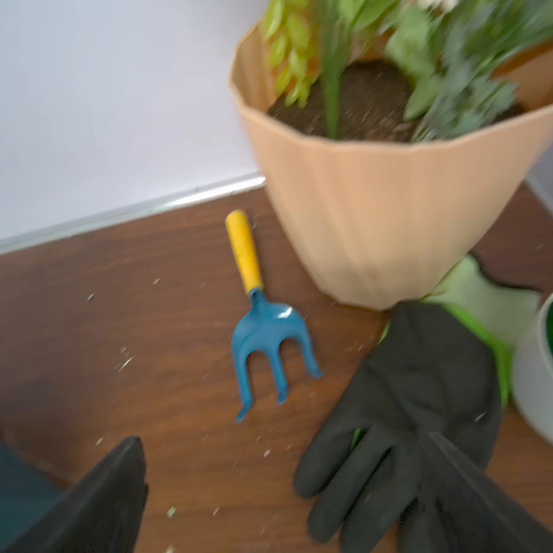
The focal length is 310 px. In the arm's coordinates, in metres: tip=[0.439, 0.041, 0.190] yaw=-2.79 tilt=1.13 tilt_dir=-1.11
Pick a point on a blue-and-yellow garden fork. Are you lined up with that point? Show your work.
Blue-and-yellow garden fork: at (264, 334)
Going straight down, the gripper lands at: (313, 497)
Error right in the image ~ -0.035 m
Error up in the image ~ 0.118 m
Image right, in the arm's axes = (cos(yaw), sin(yaw)) = (cos(-2.79), sin(-2.79)) = (-0.939, -0.344)
Image up, in the arm's axes = (-sin(yaw), cos(yaw)) = (0.344, -0.939)
Move = error right * image right + error up * image up = -0.035 * (-0.939, -0.344) + 0.118 * (0.344, -0.939) = (0.073, -0.099) m
Target = tip + move = (0.439, 0.041) + (0.073, -0.099) = (0.512, -0.058) m
Length of the move = sqrt(0.073**2 + (-0.099)**2) = 0.123 m
Lined up (within 0.02 m)? 0.123 >= 0.02, so no
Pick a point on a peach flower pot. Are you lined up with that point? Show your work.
Peach flower pot: at (388, 215)
Going straight down, the gripper lands at: (313, 497)
Error right in the image ~ 0.062 m
Error up in the image ~ 0.108 m
Image right, in the arm's axes = (cos(yaw), sin(yaw)) = (cos(-2.79), sin(-2.79)) = (-0.939, -0.344)
Image up, in the arm's axes = (-sin(yaw), cos(yaw)) = (0.344, -0.939)
Move = error right * image right + error up * image up = 0.062 * (-0.939, -0.344) + 0.108 * (0.344, -0.939) = (-0.021, -0.123) m
Target = tip + move = (0.439, 0.041) + (-0.021, -0.123) = (0.418, -0.082) m
Length of the move = sqrt((-0.021)**2 + (-0.123)**2) = 0.125 m
Lined up (within 0.02 m)? 0.125 >= 0.02, so no
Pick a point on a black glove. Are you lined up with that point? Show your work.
Black glove: at (413, 381)
Going straight down, the gripper lands at: (313, 497)
Error right in the image ~ 0.080 m
Error up in the image ~ 0.067 m
Image right, in the arm's axes = (cos(yaw), sin(yaw)) = (cos(-2.79), sin(-2.79)) = (-0.939, -0.344)
Image up, in the arm's axes = (-sin(yaw), cos(yaw)) = (0.344, -0.939)
Move = error right * image right + error up * image up = 0.080 * (-0.939, -0.344) + 0.067 * (0.344, -0.939) = (-0.052, -0.090) m
Target = tip + move = (0.439, 0.041) + (-0.052, -0.090) = (0.387, -0.049) m
Length of the move = sqrt((-0.052)**2 + (-0.090)**2) = 0.104 m
Lined up (within 0.02 m)? 0.104 >= 0.02, so no
